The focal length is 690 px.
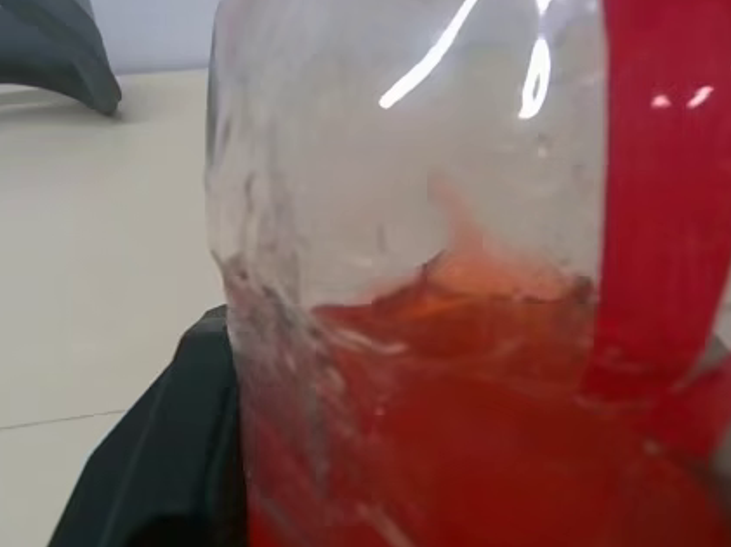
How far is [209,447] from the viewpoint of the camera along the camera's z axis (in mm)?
62

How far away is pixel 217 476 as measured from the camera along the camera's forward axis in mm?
61

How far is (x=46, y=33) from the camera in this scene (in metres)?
0.373

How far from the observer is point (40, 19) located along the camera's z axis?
1.206ft

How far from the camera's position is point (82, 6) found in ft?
1.245

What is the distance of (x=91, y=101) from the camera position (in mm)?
418

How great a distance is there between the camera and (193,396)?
0.217ft

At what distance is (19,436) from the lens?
21.6cm
